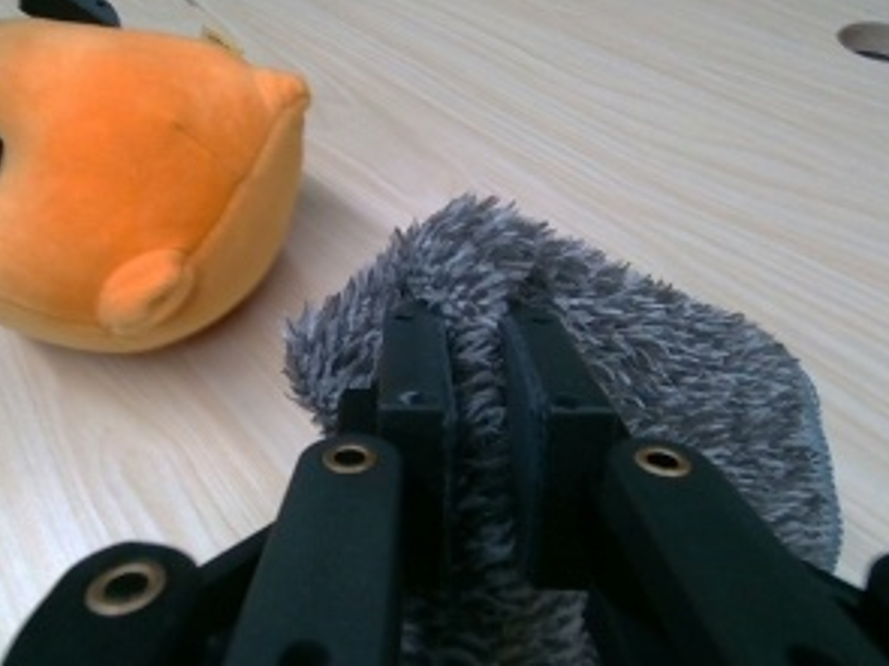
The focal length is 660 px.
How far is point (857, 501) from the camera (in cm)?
19.4
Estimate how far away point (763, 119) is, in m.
0.33
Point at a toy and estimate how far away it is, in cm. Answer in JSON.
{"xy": [106, 170], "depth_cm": 20.0}
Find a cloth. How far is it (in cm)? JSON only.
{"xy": [697, 351], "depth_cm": 11.6}
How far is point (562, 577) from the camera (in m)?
0.07
